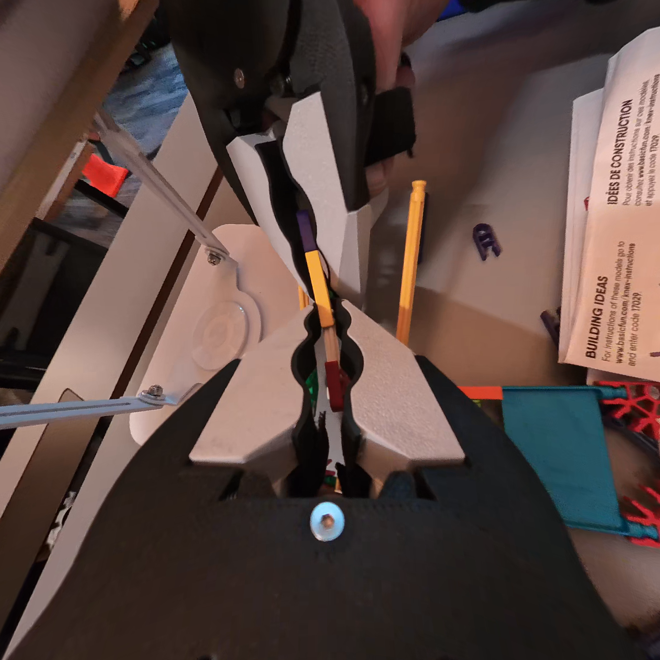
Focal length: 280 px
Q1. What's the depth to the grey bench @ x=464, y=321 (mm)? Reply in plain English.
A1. In camera coordinates, the grey bench @ x=464, y=321 has a depth of 169 mm.

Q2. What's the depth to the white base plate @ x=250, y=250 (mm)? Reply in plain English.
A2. The photo places the white base plate @ x=250, y=250 at a depth of 264 mm.

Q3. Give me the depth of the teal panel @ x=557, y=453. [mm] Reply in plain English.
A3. The range from the camera to the teal panel @ x=557, y=453 is 126 mm.

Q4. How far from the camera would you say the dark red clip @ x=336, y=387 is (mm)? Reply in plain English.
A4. From the lens, the dark red clip @ x=336, y=387 is about 126 mm away.

